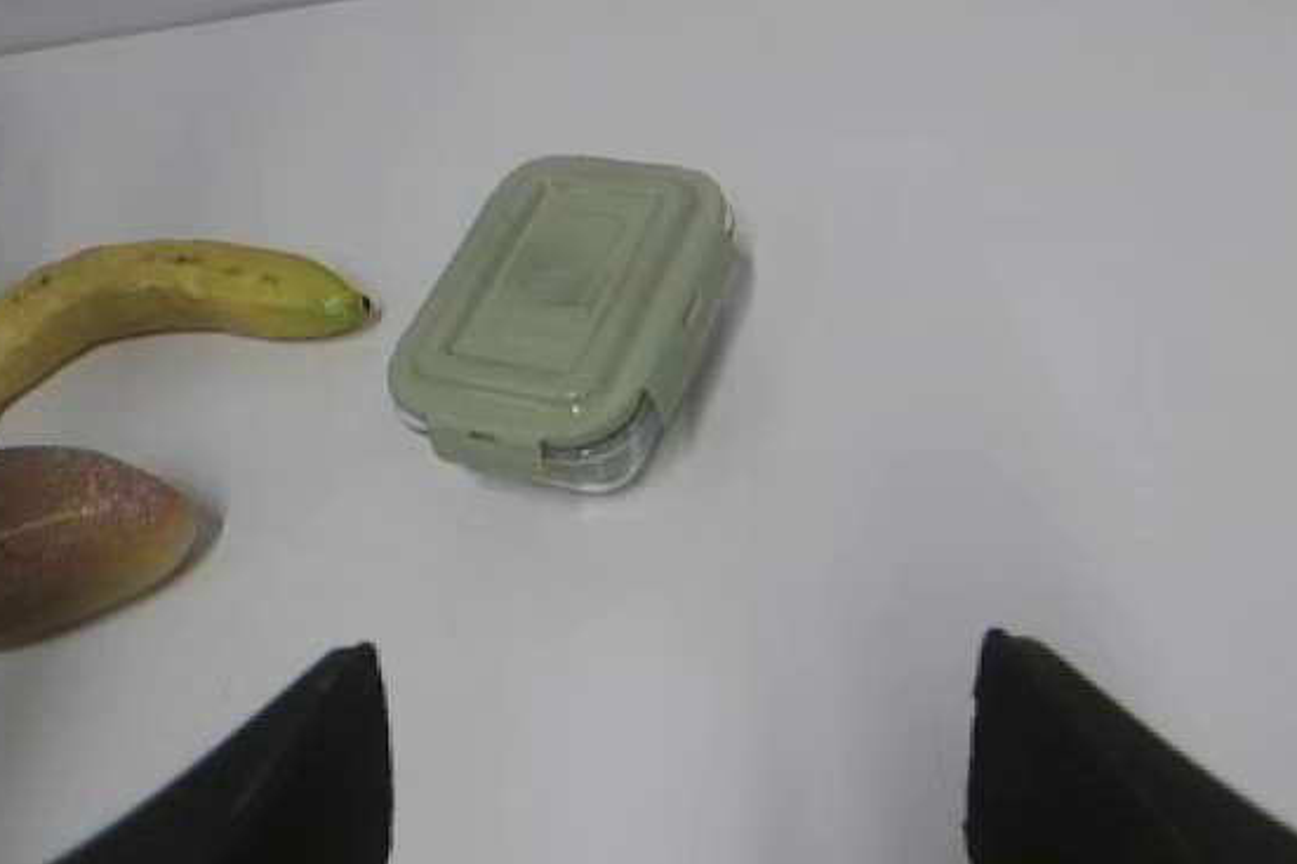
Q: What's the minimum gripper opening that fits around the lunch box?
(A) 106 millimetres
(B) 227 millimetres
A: A
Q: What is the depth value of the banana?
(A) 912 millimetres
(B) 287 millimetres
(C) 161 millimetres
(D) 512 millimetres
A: D
